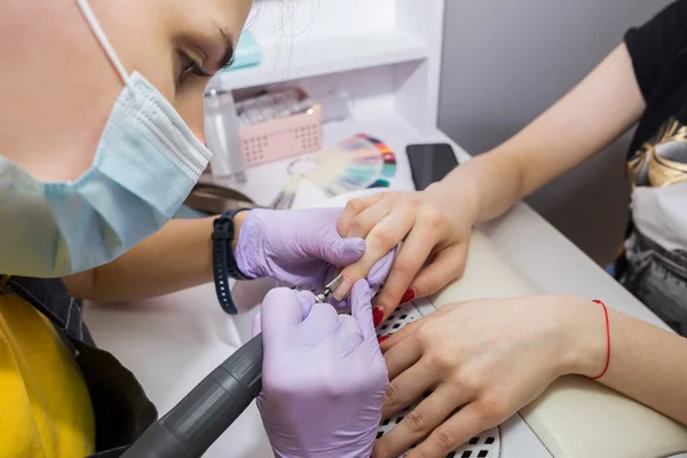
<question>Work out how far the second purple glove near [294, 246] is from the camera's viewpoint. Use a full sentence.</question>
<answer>In camera coordinates, the second purple glove near [294, 246] has a depth of 786 mm.</answer>
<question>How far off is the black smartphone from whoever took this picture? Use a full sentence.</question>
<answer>The photo places the black smartphone at a depth of 1030 mm.</answer>
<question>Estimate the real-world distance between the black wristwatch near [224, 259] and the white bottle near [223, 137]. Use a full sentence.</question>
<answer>The direct distance between the black wristwatch near [224, 259] and the white bottle near [223, 137] works out to 259 mm.</answer>
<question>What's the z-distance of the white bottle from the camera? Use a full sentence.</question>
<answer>The white bottle lies at roughly 1036 mm from the camera.</answer>
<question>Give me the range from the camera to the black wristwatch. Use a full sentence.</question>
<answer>The photo places the black wristwatch at a depth of 836 mm.</answer>
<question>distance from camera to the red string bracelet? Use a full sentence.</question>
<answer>Relative to the camera, the red string bracelet sits at a depth of 687 mm.</answer>
